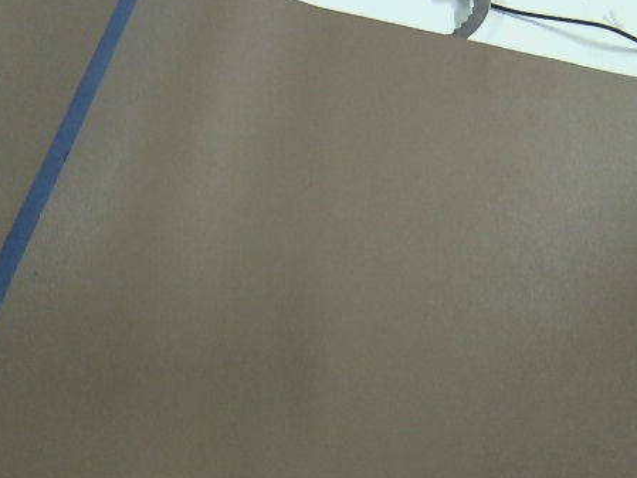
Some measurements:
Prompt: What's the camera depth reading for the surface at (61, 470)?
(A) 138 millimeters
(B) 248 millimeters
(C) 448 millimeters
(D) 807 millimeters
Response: B

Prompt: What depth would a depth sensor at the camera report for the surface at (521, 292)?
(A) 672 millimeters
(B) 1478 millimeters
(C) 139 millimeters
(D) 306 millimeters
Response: D

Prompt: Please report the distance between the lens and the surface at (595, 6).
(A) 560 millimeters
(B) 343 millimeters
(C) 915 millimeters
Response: A

